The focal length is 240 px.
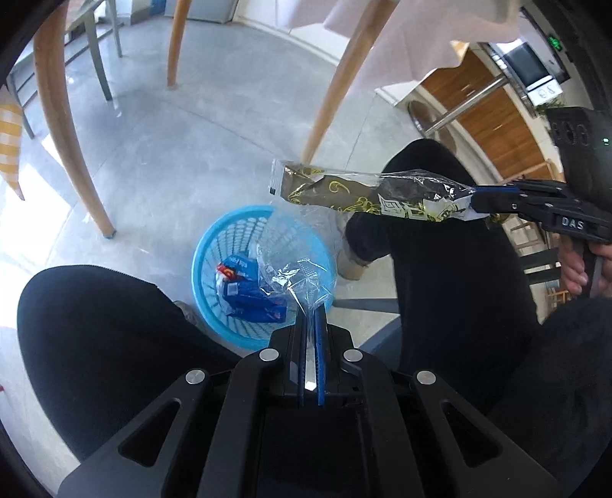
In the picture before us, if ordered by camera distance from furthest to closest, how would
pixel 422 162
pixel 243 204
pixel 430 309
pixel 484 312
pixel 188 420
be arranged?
pixel 243 204, pixel 422 162, pixel 430 309, pixel 484 312, pixel 188 420

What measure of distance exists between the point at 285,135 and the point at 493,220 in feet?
2.658

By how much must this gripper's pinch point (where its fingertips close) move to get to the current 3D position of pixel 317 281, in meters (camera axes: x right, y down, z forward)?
(0.004, -0.021, -0.012)

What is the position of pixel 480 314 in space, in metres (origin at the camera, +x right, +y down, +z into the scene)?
(0.175, 0.063, 0.190)

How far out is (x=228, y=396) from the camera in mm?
58

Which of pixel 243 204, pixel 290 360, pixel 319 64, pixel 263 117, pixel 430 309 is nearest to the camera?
pixel 290 360

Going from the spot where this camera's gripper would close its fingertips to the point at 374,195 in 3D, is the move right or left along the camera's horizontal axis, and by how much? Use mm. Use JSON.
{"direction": "right", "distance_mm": 43}

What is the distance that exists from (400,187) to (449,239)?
13.5 centimetres

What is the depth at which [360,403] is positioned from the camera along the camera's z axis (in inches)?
2.46

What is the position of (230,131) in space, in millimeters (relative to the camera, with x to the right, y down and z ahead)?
(-284, -433, 725)

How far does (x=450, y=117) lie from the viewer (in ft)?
3.824

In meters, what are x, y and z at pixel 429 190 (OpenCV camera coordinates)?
(0.090, -0.047, 0.157)

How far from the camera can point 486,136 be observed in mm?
1441

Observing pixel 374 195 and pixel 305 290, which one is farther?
pixel 374 195

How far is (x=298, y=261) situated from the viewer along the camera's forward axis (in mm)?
124

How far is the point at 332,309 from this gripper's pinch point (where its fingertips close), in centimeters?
62.9

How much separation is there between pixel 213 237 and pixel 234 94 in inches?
28.31

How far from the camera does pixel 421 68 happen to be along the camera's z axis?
0.323 meters

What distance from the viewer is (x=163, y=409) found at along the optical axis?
1.92 inches

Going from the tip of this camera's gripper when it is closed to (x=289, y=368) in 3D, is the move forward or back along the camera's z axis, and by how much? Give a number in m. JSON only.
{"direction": "back", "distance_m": 0.053}

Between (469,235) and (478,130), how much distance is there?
2041 mm

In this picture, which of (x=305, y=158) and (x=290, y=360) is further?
(x=305, y=158)

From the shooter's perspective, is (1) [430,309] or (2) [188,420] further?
(1) [430,309]

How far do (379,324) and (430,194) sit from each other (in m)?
0.725

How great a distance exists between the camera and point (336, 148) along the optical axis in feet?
2.944

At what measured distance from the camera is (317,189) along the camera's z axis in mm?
151

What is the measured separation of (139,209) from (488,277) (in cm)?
79.6
